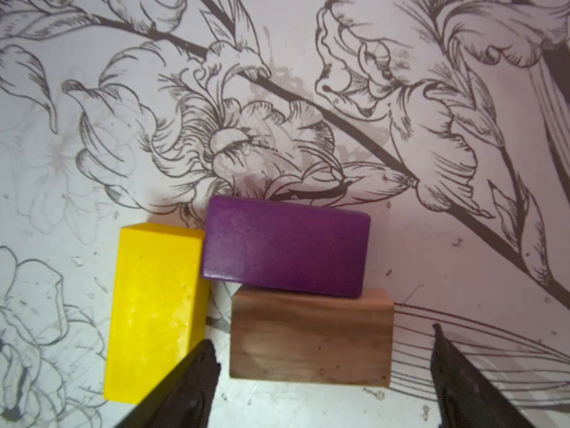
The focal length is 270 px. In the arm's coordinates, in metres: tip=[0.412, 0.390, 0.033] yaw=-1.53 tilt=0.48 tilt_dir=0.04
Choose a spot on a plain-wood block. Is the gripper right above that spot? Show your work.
Plain-wood block: at (300, 337)
Spot straight below the gripper: (323, 346)
Gap right in the image ≈ -0.009 m
Gap up in the image ≈ 0.003 m
Image right, in the arm's axes = (cos(yaw), sin(yaw)) = (cos(-1.53), sin(-1.53)) = (0.041, -0.999)
Image up, in the arm's axes = (-sin(yaw), cos(yaw)) = (0.999, 0.041)
Move = gap right × image right + gap up × image up = -0.009 × (0.041, -0.999) + 0.003 × (0.999, 0.041) = (0.003, 0.009) m
New position = tip + move = (0.412, 0.390) + (0.003, 0.009) = (0.415, 0.399) m
Length of the move = √(0.003² + 0.009²) = 0.009 m
Lined up (within 0.02 m)? 0.009 < 0.02, so yes
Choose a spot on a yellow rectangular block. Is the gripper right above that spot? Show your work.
Yellow rectangular block: at (160, 287)
Spot straight below the gripper: (323, 346)
Gap right in the image ≈ -0.060 m
Gap up in the image ≈ 0.021 m
Image right, in the arm's axes = (cos(yaw), sin(yaw)) = (cos(-1.53), sin(-1.53)) = (0.041, -0.999)
Image up, in the arm's axes = (-sin(yaw), cos(yaw)) = (0.999, 0.041)
Move = gap right × image right + gap up × image up = -0.060 × (0.041, -0.999) + 0.021 × (0.999, 0.041) = (0.019, 0.061) m
New position = tip + move = (0.412, 0.390) + (0.019, 0.061) = (0.431, 0.451) m
Length of the move = √(0.019² + 0.061²) = 0.064 m
Lined up (within 0.02 m)? 0.064 ≥ 0.02, so no
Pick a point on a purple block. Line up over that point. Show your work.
Purple block: at (276, 246)
Spot straight below the gripper: (323, 346)
Gap right in the image ≈ -0.018 m
Gap up in the image ≈ 0.036 m
Image right, in the arm's axes = (cos(yaw), sin(yaw)) = (cos(-1.53), sin(-1.53)) = (0.041, -0.999)
Image up, in the arm's axes = (-sin(yaw), cos(yaw)) = (0.999, 0.041)
Move = gap right × image right + gap up × image up = -0.018 × (0.041, -0.999) + 0.036 × (0.999, 0.041) = (0.035, 0.019) m
New position = tip + move = (0.412, 0.390) + (0.035, 0.019) = (0.447, 0.409) m
Length of the move = √(0.035² + 0.019²) = 0.040 m
Lined up before the move (within 0.02 m)? 0.040 ≥ 0.02, so no
